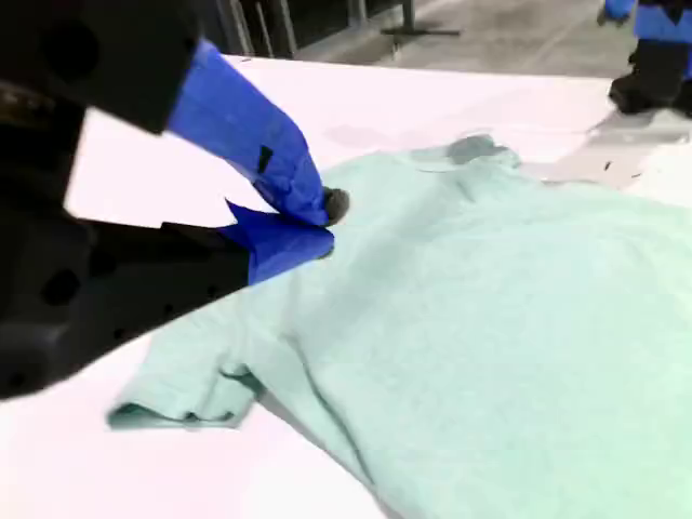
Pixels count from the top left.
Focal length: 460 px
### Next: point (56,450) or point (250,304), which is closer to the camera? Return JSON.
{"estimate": "point (56,450)"}

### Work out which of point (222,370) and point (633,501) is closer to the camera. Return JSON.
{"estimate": "point (633,501)"}

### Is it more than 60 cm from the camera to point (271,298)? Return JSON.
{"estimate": false}

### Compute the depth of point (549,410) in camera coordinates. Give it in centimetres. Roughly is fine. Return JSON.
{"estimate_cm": 18}

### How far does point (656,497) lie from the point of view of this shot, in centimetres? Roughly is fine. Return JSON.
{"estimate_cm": 15}

